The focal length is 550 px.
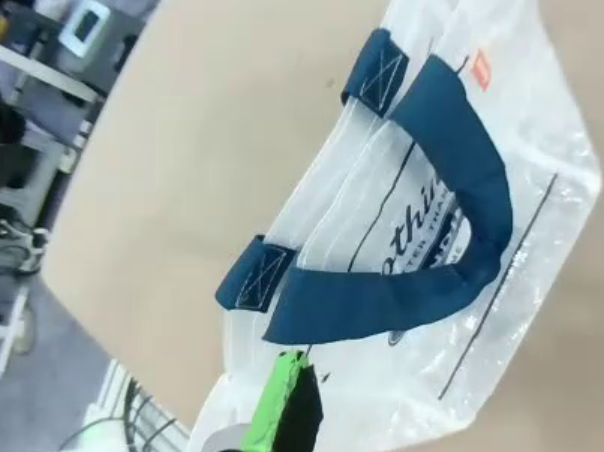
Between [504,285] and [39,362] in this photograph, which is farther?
[39,362]

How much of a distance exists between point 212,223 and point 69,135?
5.708 feet

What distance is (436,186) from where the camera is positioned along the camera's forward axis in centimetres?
33.4

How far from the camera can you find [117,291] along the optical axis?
66.1 cm

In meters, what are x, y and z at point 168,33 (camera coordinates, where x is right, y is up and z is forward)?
(-0.195, 0.273, 0.736)

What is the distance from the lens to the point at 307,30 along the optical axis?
0.61m

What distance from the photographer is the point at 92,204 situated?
734 millimetres

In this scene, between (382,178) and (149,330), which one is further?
(149,330)

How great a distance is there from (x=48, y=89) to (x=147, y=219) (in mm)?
2021

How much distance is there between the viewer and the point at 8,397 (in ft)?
6.79

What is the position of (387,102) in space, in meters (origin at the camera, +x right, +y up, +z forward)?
(0.042, 0.063, 0.269)

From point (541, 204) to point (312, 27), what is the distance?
33.9 cm

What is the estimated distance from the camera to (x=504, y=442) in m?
0.39

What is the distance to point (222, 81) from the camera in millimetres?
659

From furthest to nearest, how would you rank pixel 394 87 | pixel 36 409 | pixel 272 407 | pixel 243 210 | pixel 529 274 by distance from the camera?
pixel 36 409, pixel 243 210, pixel 529 274, pixel 394 87, pixel 272 407

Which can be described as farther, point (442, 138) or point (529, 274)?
point (529, 274)

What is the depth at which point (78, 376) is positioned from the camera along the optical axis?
1.85 meters

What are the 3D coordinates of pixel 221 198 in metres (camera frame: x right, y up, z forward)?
(-0.093, 0.032, 0.620)

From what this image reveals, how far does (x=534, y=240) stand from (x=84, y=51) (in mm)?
1673

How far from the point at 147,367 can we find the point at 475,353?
0.37m

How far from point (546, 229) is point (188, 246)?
0.39 m

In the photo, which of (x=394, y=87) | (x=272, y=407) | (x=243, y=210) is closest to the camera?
(x=272, y=407)

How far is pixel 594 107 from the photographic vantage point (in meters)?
0.43
